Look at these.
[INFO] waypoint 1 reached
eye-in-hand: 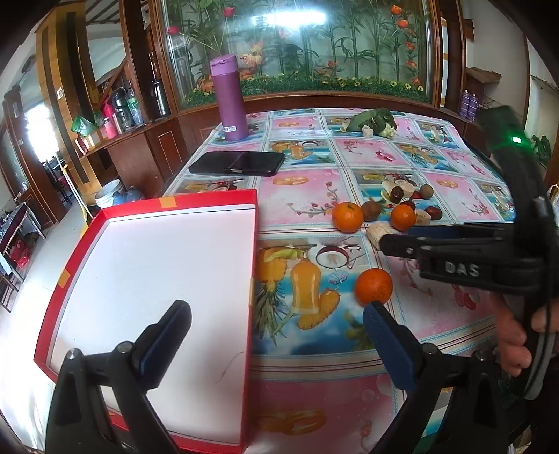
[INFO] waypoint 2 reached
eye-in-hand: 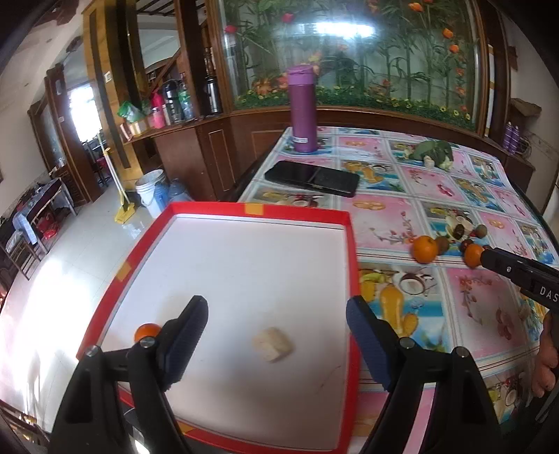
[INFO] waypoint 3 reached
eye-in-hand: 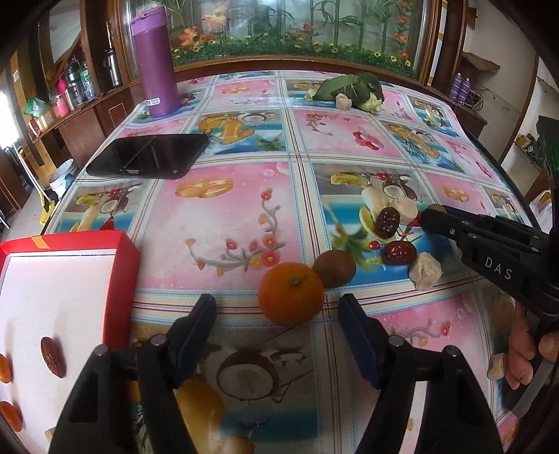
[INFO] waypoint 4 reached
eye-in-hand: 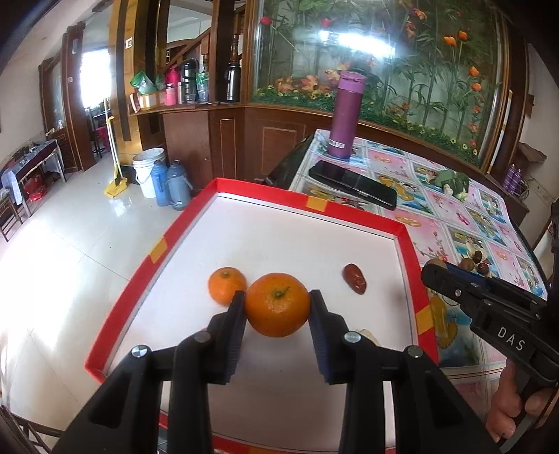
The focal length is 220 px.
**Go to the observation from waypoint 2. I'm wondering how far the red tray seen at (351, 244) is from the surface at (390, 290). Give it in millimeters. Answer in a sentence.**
The distance of the surface at (390, 290) from the red tray seen at (351, 244) is about 68 millimetres.

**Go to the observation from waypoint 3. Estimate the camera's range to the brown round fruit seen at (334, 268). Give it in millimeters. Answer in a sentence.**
The z-distance from the camera to the brown round fruit seen at (334, 268) is 118 millimetres.

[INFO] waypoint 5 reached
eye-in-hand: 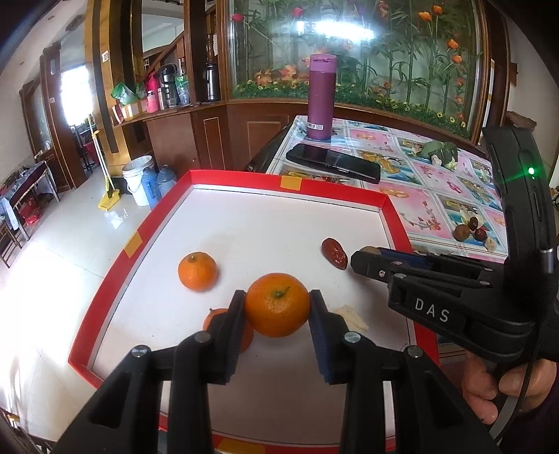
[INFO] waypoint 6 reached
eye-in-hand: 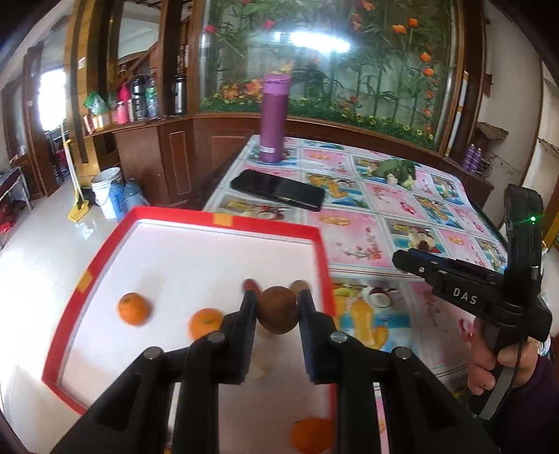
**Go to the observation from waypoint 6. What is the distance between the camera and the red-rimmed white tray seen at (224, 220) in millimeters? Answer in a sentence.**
Relative to the camera, the red-rimmed white tray seen at (224, 220) sits at a depth of 270 millimetres.

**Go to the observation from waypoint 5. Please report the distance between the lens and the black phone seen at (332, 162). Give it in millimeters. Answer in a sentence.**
The black phone seen at (332, 162) sits 345 millimetres from the camera.

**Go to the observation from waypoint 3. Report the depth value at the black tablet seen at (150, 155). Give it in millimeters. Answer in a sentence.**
The black tablet seen at (150, 155) sits 200 millimetres from the camera.

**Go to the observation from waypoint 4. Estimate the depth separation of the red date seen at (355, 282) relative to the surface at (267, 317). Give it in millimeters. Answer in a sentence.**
The depth gap between the surface at (267, 317) and the farther red date seen at (355, 282) is 95 millimetres.

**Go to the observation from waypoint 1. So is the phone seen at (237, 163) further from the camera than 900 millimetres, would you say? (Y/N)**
N.

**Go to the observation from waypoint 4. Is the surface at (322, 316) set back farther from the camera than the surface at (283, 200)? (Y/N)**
N.

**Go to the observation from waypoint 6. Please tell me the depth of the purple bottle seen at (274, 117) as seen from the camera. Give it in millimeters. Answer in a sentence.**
The depth of the purple bottle seen at (274, 117) is 438 millimetres.

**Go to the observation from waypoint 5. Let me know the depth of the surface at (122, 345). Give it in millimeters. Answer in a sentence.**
By my estimate, the surface at (122, 345) is 123 millimetres from the camera.

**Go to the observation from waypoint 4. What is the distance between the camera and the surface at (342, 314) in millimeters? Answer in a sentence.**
Relative to the camera, the surface at (342, 314) sits at a depth of 179 millimetres.

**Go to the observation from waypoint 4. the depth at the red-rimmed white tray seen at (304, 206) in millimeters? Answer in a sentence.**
The camera sees the red-rimmed white tray seen at (304, 206) at a depth of 270 millimetres.

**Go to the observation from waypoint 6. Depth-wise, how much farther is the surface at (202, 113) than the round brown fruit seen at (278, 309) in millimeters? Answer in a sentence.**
The surface at (202, 113) sits deeper in the scene than the round brown fruit seen at (278, 309), by 1078 millimetres.

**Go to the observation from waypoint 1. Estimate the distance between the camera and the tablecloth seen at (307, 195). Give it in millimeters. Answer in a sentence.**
The camera depth at the tablecloth seen at (307, 195) is 290 millimetres.

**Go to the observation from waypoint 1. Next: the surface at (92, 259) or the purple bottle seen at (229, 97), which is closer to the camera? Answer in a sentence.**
Out of the surface at (92, 259) and the purple bottle seen at (229, 97), closest to the camera is the surface at (92, 259).

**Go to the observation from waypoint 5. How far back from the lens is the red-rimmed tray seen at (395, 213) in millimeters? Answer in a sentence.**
The picture puts the red-rimmed tray seen at (395, 213) at a depth of 218 millimetres.

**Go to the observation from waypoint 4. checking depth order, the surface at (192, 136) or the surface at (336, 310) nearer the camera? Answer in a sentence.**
Of the surface at (192, 136) and the surface at (336, 310), the one in front from the camera's view is the surface at (336, 310).

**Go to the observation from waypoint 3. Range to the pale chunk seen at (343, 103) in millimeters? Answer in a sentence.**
Measured from the camera, the pale chunk seen at (343, 103) is 289 millimetres away.

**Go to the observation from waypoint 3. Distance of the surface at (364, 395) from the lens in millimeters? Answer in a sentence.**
The distance from the camera to the surface at (364, 395) is 92 millimetres.

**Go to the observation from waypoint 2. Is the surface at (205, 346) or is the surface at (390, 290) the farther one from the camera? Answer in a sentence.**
Comparing the surface at (205, 346) with the surface at (390, 290), the object at greater depth is the surface at (390, 290).

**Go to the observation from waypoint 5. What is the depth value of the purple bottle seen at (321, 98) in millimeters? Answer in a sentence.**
The distance between the camera and the purple bottle seen at (321, 98) comes out to 407 millimetres.

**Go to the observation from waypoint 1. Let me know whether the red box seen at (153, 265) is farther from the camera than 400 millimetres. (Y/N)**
N.

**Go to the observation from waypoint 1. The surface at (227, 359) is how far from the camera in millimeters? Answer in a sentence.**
From the lens, the surface at (227, 359) is about 148 millimetres away.

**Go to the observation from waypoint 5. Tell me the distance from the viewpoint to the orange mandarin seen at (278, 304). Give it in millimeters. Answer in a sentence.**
The orange mandarin seen at (278, 304) appears at a camera distance of 99 millimetres.

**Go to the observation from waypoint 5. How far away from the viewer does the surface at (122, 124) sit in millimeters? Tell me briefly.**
The surface at (122, 124) is at a depth of 1203 millimetres.

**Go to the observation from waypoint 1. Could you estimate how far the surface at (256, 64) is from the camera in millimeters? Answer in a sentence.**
In camera coordinates, the surface at (256, 64) has a depth of 979 millimetres.

